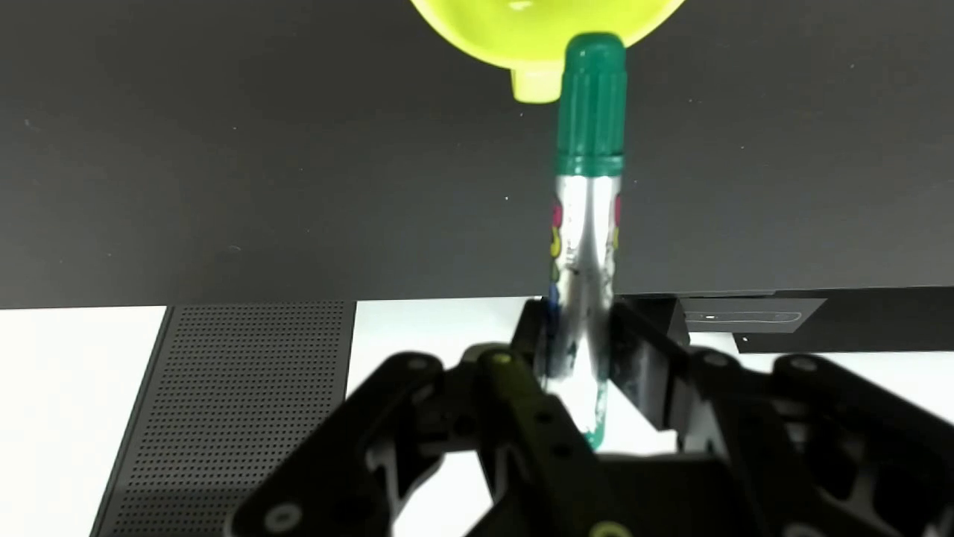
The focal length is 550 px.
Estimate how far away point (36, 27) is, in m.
0.26
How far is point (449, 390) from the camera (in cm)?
11.5
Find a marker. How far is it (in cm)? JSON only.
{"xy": [584, 228], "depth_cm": 15.0}
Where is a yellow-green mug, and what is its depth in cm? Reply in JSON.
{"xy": [515, 34], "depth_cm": 17.1}
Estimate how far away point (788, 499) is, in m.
0.07
